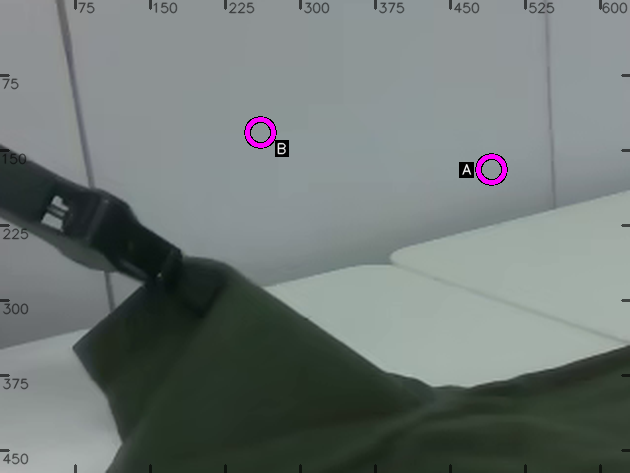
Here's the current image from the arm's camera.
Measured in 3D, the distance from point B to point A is 0.20 m.
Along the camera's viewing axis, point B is 0.87 m out.
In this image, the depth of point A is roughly 0.96 m.
